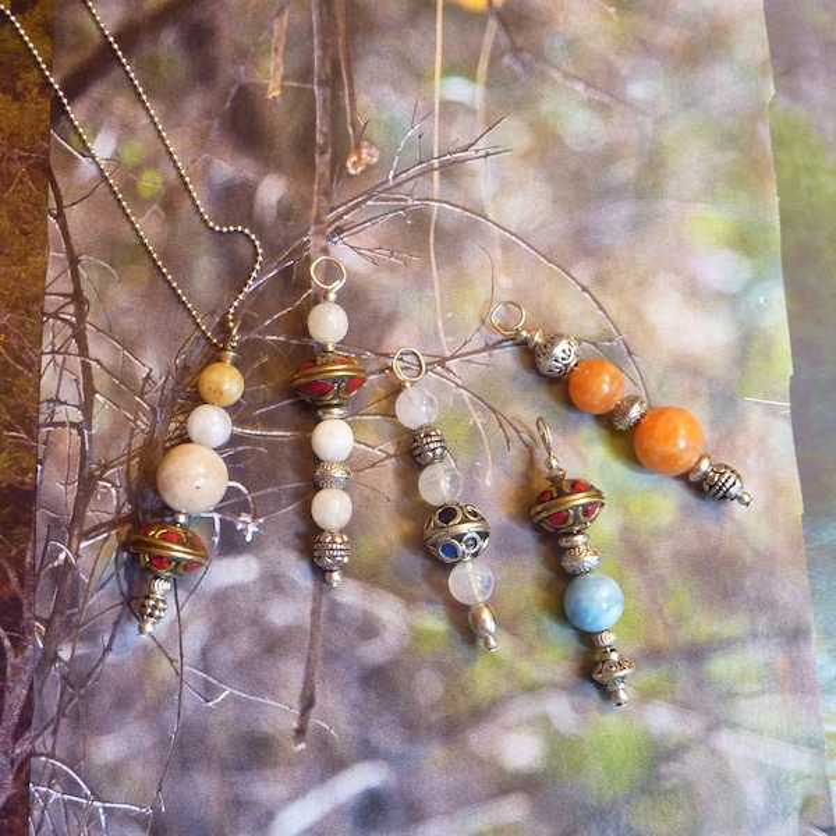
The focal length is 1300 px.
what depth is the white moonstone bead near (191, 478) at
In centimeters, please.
~25.4 cm.

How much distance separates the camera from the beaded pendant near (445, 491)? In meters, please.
~0.259 m.

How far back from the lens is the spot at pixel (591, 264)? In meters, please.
~0.275 m.

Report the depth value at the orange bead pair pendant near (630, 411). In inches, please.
~10.4 in.

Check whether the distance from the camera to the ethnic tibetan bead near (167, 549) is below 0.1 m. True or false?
False.

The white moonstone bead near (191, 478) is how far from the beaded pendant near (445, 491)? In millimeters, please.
~50 mm.

